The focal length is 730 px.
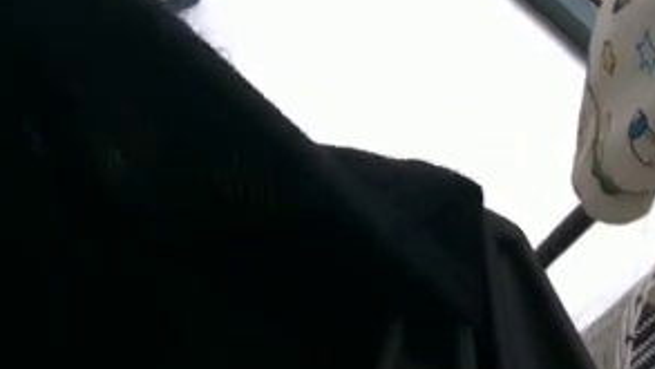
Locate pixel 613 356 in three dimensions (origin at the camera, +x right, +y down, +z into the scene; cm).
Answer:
(24.5, 14.6, 58.7)

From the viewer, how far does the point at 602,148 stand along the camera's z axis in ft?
1.61

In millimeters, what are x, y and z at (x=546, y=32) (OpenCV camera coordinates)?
(443, -306, 1449)

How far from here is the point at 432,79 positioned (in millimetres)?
1313

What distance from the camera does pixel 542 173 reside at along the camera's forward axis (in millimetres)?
1248

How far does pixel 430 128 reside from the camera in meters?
1.25

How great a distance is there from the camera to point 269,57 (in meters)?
1.26

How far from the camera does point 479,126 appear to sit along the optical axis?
1276 mm

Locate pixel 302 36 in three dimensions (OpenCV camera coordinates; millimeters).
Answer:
(-38, -256, 1305)

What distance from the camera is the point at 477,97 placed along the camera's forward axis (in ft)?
4.31

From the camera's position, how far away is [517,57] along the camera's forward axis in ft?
4.56

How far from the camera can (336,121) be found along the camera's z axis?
121.7 centimetres
